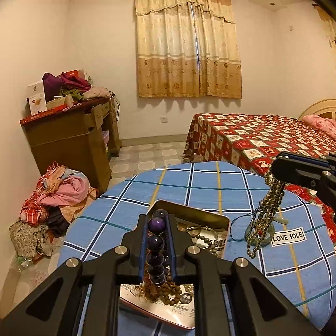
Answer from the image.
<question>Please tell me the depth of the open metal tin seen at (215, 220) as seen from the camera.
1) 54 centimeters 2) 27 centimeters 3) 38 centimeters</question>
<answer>2</answer>
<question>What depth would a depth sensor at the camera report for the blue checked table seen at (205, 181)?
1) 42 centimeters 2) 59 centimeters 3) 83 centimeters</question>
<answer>1</answer>
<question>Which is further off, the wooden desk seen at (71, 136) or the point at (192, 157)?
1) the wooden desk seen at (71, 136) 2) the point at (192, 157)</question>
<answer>2</answer>
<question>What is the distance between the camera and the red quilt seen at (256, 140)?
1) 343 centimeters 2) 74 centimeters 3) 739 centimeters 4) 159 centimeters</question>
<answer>2</answer>
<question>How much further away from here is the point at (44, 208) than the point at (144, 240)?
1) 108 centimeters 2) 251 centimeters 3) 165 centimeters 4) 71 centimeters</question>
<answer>4</answer>
